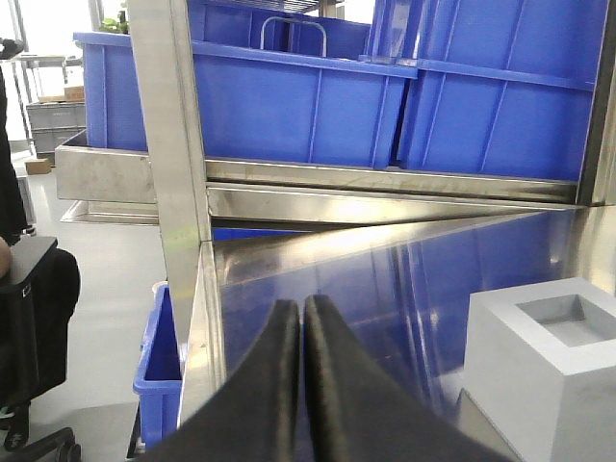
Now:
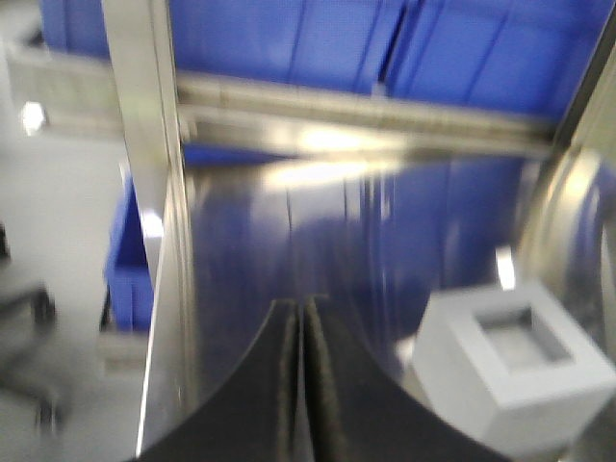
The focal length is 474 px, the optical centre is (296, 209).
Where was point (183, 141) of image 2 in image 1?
[212, 214]
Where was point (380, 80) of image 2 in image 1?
[393, 157]
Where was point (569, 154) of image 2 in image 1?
[594, 208]
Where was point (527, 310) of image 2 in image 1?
[576, 299]
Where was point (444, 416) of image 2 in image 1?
[508, 428]
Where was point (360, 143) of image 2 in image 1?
[382, 210]
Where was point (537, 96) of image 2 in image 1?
[549, 160]
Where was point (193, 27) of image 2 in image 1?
[219, 118]
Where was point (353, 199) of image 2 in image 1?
[381, 255]
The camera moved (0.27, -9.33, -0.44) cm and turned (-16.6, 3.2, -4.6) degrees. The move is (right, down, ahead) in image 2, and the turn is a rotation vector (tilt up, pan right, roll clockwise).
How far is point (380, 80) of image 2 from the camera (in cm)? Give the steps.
Match in image 1: (393, 157)
Lens distortion: small
Without the rotation = (393, 157) rotated by (16.6, -3.2, 4.6) degrees = (382, 18)
Disparity in y = 18 − 80 = -62 px
Pixels from centre = 18 − 209 = -191 px
Depth = (focal length × move down − pixels from centre × move ahead) / disparity = (474 × (-9.33) − (-191) × (-0.44)) / (-62) = (-4422.42 − 84.04) / (-62) = -4506.46 / (-62) = 72.7 cm
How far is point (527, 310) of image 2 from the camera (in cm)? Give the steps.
Match in image 1: (576, 299)
Lens distortion: small
Without the rotation = (576, 299) rotated by (16.6, -3.2, 4.6) degrees = (534, 180)
Disparity in y = 180 − 310 = -130 px
Pixels from centre = 180 − 209 = -29 px
Depth = (focal length × move down − pixels from centre × move ahead) / disparity = (474 × (-9.33) − (-29) × (-0.44)) / (-130) = (-4422.42 − 12.76) / (-130) = -4435.18 / (-130) = 34.1 cm
